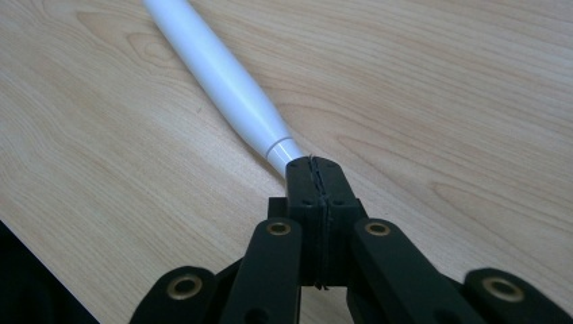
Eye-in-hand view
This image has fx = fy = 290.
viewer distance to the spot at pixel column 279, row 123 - 14.3 cm
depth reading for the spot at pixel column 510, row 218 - 12.8 cm
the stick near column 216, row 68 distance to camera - 15.8 cm
